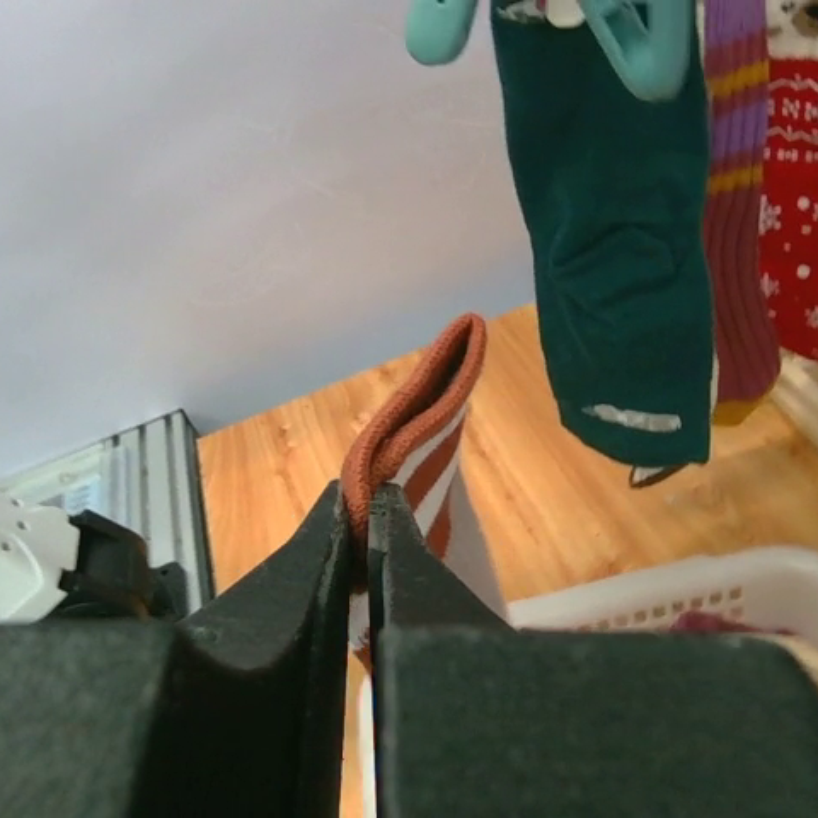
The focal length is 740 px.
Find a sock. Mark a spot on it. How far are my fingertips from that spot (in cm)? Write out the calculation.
Where the fingertips would meet: pixel (367, 501), depth ≈ 14.9 cm
Sock: pixel (607, 149), depth ≈ 28.0 cm
Forward = object depth − fingertip depth = 28.0 − 14.9 = 13.1 cm
Right of the fingertips ≈ 8.7 cm
Down from the fingertips ≈ -11.8 cm
Straight-line distance = √(forward² + right² + down²) = √(13.1² + 8.7² + (-11.8)²) = 19.7 cm
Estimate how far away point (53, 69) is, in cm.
56.1
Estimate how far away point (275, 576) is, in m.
0.10
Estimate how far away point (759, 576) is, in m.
0.38
